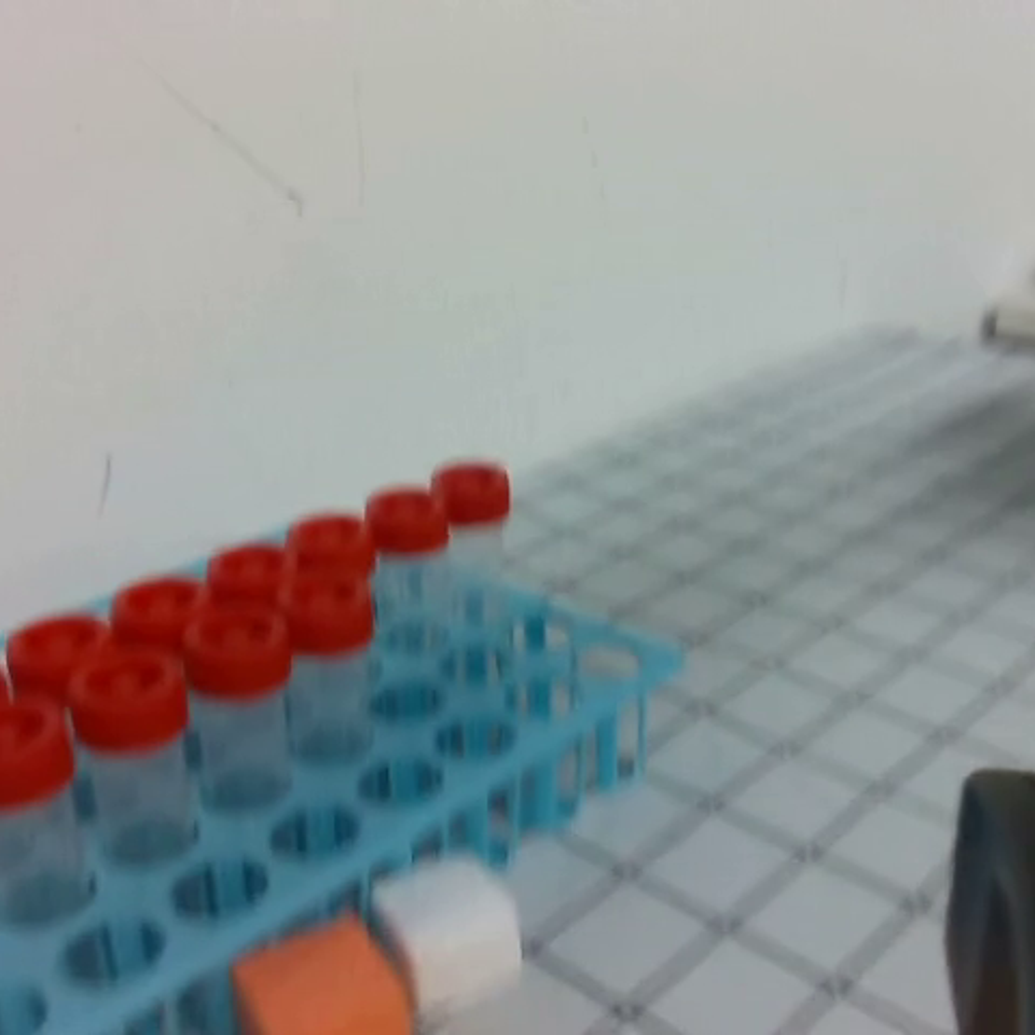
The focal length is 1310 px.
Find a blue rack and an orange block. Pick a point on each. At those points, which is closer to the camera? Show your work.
Blue rack: at (509, 706), depth: about 44.0 cm
Orange block: at (322, 982), depth: about 33.5 cm
Depths: 33.5 < 44.0
Closer: orange block
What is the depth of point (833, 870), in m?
0.43
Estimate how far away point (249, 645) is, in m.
0.36
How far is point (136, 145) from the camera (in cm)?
51.6
